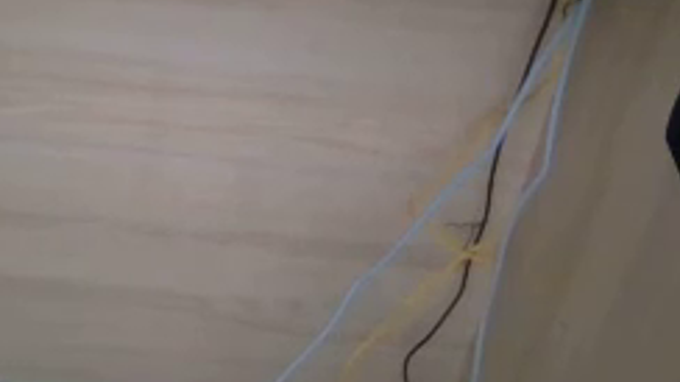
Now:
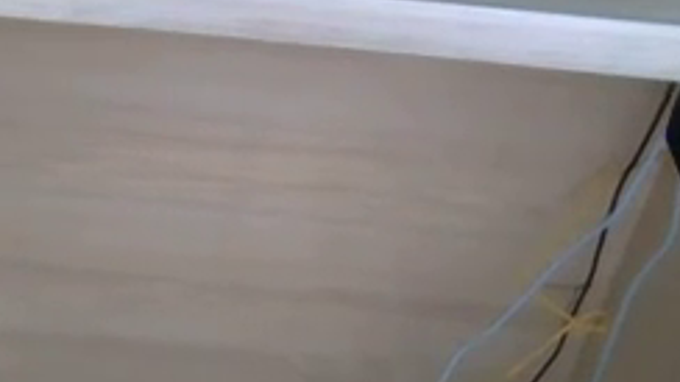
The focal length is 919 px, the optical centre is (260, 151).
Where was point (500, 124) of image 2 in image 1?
[387, 65]
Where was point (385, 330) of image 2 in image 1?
[300, 269]
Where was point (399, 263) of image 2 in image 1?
[307, 202]
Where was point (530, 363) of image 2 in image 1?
[437, 302]
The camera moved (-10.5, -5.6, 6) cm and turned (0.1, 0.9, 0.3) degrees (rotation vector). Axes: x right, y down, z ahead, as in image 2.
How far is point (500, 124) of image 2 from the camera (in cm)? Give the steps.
Match in image 1: (387, 65)
Lens distortion: small
With the camera's turn undone = (387, 65) rotated by (-0.1, -0.9, -0.3) degrees = (372, 66)
Disparity in x = 372 - 500 = -128 px
Pixels from centre = 372 - 260 = 112 px
Depth = (focal length × move right - pixels from centre × move ahead) / disparity = (919 × (-10.5) - 112 × 6) / (-128) = (-9649.5 - 672) / (-128) = -10321.5 / (-128) = 80.6 cm
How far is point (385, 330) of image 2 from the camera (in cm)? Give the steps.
Match in image 1: (300, 269)
Lens distortion: small
With the camera's turn undone = (300, 269) rotated by (-0.1, -0.9, -0.3) degrees = (286, 270)
Disparity in x = 286 - 385 = -99 px
Pixels from centre = 286 - 260 = 26 px
Depth = (focal length × move right - pixels from centre × move ahead) / disparity = (919 × (-10.5) - 26 × 6) / (-99) = (-9649.5 - 156) / (-99) = -9805.5 / (-99) = 99.0 cm
